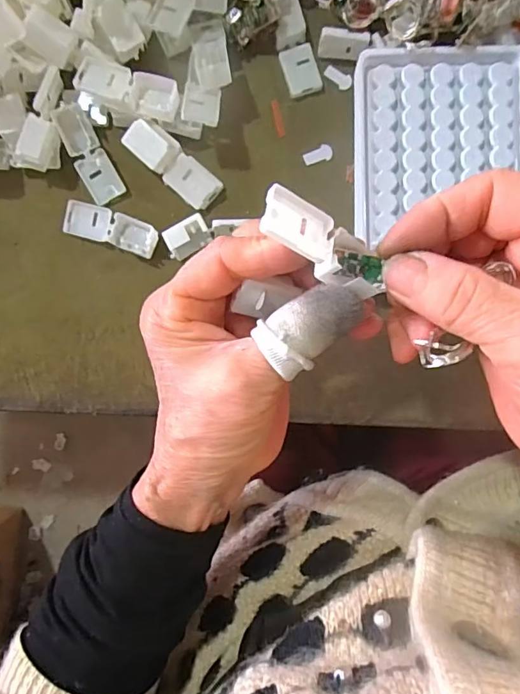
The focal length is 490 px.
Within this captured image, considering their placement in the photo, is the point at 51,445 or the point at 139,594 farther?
the point at 51,445

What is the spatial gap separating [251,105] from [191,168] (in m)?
0.05

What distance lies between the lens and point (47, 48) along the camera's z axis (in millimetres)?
263

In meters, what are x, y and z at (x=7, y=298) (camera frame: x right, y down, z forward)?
(-0.153, -0.029, 0.295)

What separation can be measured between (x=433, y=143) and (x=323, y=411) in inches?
6.43

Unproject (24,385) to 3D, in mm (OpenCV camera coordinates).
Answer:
(-142, 23, 293)

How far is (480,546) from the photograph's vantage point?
0.23m

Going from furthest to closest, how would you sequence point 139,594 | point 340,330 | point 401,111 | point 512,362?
point 401,111, point 139,594, point 340,330, point 512,362

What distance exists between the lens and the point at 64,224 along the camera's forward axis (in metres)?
0.29

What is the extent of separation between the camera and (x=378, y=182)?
0.27 meters

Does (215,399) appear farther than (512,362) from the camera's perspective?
Yes

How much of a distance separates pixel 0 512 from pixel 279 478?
0.86 m

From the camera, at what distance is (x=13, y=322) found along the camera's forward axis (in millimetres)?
294

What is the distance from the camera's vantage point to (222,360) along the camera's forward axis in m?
0.19

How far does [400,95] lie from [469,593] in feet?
0.83

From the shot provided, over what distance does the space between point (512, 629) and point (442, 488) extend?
119 millimetres

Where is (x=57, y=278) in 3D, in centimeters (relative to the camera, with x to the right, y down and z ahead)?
(-12.2, -4.1, 29.3)

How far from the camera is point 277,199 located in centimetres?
17.1

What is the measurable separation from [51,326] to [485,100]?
28.0cm

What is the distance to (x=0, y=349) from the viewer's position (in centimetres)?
29.4

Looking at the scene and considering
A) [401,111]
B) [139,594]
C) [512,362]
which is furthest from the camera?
[401,111]

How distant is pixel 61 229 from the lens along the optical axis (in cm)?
29.0
